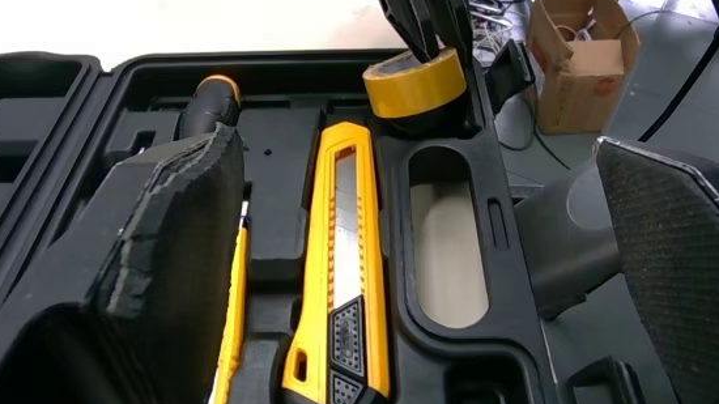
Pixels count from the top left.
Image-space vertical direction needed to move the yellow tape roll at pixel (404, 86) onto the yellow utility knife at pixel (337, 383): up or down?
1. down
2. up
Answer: 1
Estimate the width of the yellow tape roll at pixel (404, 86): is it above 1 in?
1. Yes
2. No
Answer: 1
